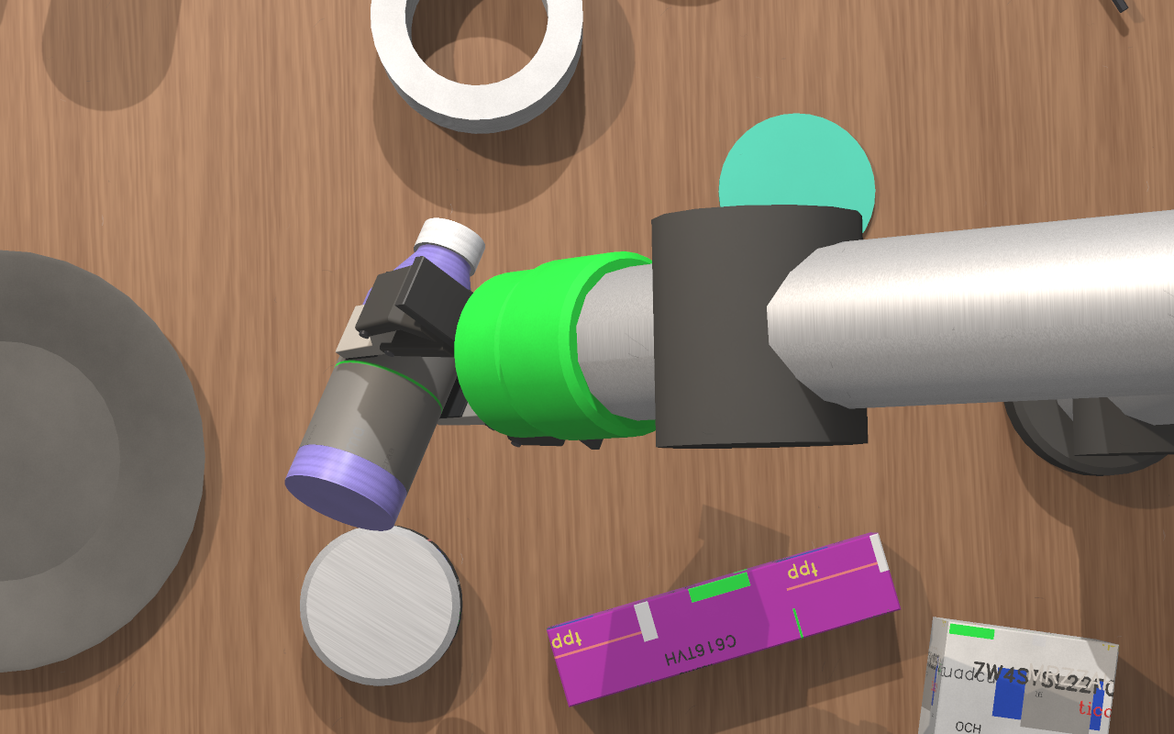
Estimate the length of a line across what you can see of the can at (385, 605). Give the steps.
True size ≈ 8.6 cm
Opposite edges: (300, 610), (462, 602)
Apparent size = √((462 - 300)² + (610 - 602)²) = 162 px
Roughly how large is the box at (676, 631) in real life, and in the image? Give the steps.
True size ≈ 18.2 cm
Opposite edges: (558, 667), (888, 569)
Apparent size = √((888 - 558)² + (667 - 569)²) = 344 px
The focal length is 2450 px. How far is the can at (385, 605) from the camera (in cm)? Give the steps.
Distance from the camera = focal length · true size / apparent size = 2450 · 8.6 / 162 = 130.1 cm
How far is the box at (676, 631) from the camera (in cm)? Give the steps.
Distance from the camera = focal length · true size / apparent size = 2450 · 18.2 / 344 = 129.6 cm
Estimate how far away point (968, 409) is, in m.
1.33
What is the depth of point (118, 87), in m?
1.34
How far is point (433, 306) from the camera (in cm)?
100.1
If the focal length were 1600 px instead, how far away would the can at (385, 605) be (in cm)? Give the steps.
Distance from the camera = focal length · true size / apparent size = 1600 · 8.6 / 162 = 84.9 cm
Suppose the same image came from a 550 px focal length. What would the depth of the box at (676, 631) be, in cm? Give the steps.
Distance from the camera = focal length · true size / apparent size = 550 · 18.2 / 344 = 29.1 cm
